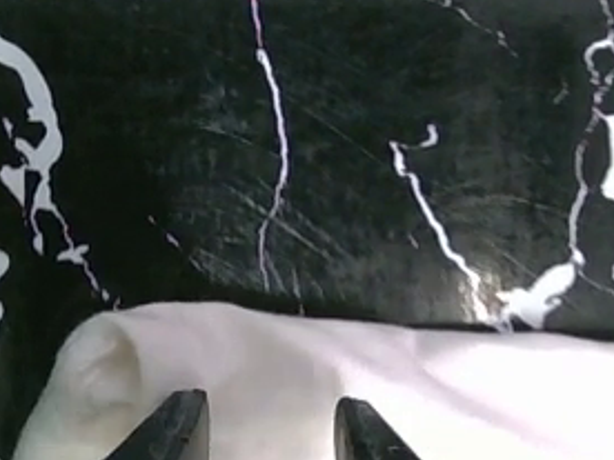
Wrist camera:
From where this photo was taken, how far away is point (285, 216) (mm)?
~167 mm
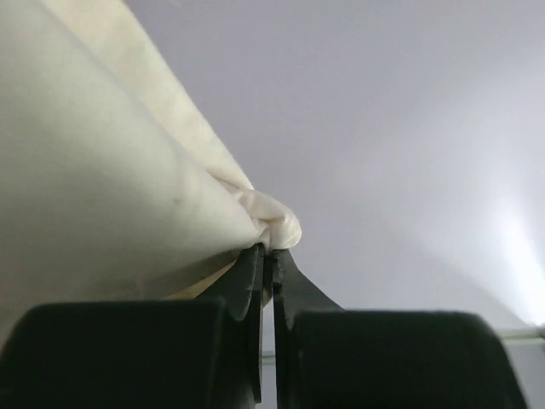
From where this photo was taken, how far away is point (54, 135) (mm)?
~120 mm
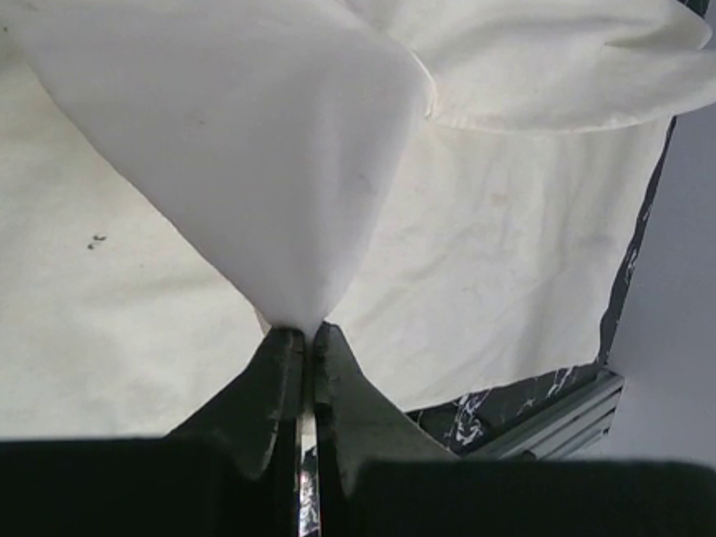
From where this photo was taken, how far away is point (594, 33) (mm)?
~474 mm
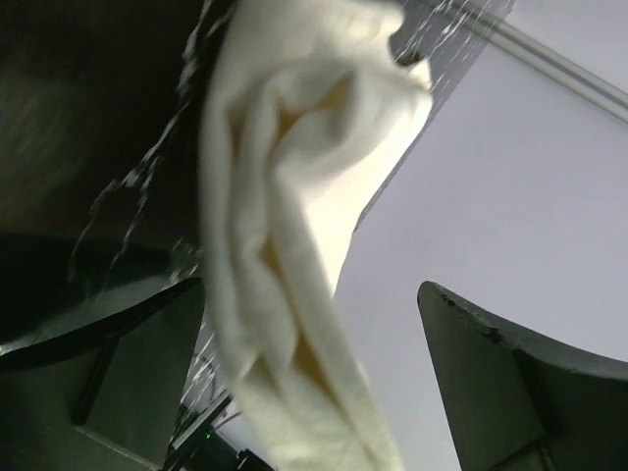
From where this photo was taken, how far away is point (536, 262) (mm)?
~692 mm
